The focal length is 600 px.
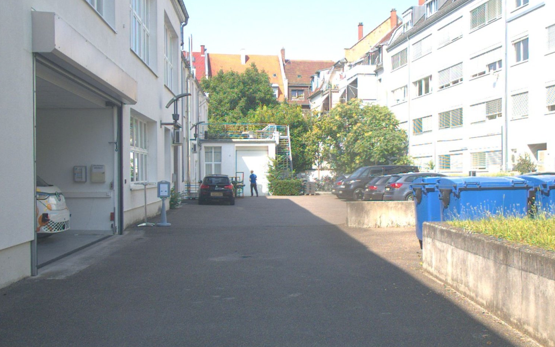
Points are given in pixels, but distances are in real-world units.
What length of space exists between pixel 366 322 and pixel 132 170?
11253 mm

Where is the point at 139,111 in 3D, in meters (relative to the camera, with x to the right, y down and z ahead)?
(-4.01, -1.71, 17.43)

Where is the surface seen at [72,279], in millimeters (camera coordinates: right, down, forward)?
(-3178, 1554, 9236)

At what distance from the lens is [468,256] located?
720 cm

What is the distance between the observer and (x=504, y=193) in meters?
8.99

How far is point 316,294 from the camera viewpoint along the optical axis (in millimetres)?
7692

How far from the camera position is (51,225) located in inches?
498

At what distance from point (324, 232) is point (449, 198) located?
5.98 metres

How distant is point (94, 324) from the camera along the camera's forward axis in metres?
6.36

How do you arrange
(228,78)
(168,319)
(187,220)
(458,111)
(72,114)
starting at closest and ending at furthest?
(168,319)
(72,114)
(187,220)
(458,111)
(228,78)

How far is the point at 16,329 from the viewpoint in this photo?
6192 millimetres

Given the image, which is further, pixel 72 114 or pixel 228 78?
pixel 228 78

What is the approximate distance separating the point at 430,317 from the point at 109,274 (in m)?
5.49

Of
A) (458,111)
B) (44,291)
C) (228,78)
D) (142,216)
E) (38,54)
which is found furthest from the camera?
(228,78)

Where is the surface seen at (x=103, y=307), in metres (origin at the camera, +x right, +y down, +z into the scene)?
(-2.07, 1.53, 7.12)

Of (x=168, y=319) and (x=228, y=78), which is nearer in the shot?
(x=168, y=319)

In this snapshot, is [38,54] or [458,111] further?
[458,111]

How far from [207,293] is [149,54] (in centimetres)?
1458

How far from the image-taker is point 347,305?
22.9 feet

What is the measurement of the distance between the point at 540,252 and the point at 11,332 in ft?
17.3

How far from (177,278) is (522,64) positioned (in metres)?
30.8

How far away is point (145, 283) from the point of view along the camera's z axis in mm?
8691

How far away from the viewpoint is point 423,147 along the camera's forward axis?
48925 millimetres
